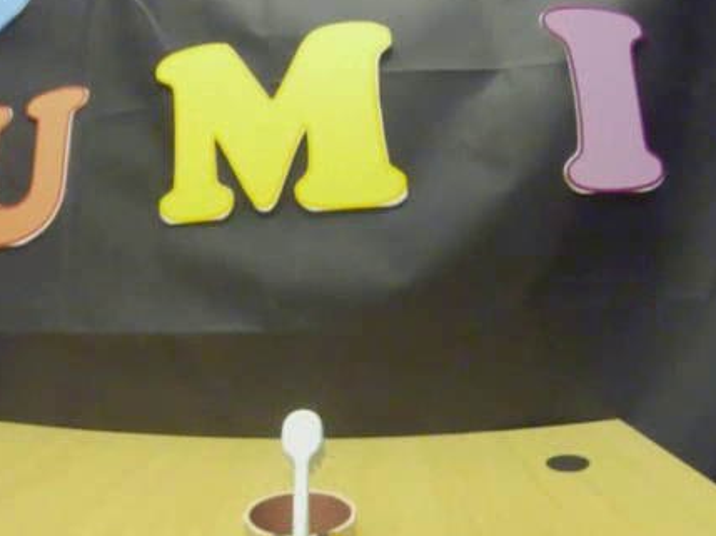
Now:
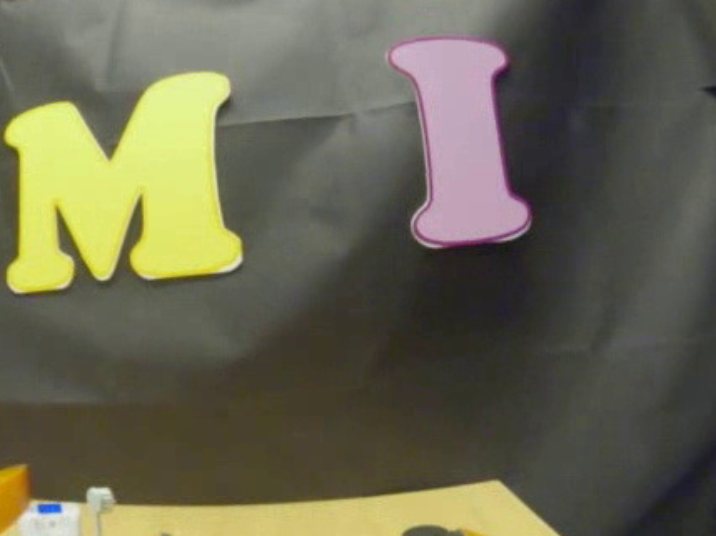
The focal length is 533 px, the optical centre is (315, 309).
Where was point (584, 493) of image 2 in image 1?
[700, 431]
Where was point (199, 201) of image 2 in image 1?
[365, 139]
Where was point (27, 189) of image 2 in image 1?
[183, 124]
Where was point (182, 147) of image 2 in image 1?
[347, 89]
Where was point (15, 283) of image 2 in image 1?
[169, 213]
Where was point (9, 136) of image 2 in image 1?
[160, 73]
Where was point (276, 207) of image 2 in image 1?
[438, 149]
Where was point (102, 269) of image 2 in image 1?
[265, 201]
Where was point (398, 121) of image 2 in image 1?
[549, 77]
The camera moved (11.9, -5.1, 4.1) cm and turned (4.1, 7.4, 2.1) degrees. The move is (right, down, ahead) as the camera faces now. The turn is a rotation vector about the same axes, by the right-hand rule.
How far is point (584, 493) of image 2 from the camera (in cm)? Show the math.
In image 1: (700, 431)
Lens distortion: too large to triangulate
Depth by eye: about 63.9 cm
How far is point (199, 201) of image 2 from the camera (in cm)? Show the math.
In image 1: (365, 139)
Lens distortion: too large to triangulate
Depth by eye: about 66.6 cm
